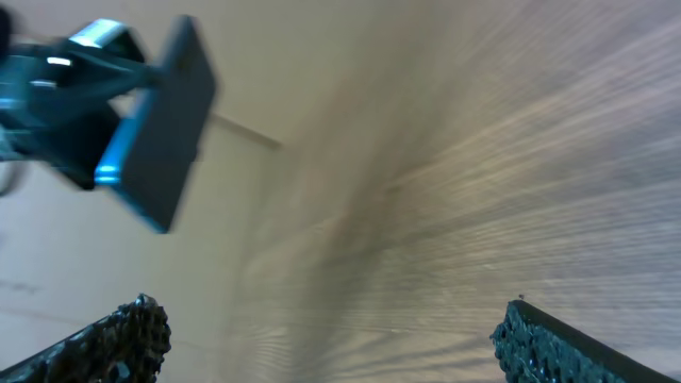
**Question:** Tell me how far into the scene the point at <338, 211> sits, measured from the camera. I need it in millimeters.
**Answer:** 498

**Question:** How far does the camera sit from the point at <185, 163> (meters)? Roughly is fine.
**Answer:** 0.26

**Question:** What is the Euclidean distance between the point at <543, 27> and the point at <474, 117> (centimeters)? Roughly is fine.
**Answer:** 8

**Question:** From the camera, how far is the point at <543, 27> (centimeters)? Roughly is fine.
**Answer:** 27

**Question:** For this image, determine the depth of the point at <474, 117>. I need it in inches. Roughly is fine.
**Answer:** 12

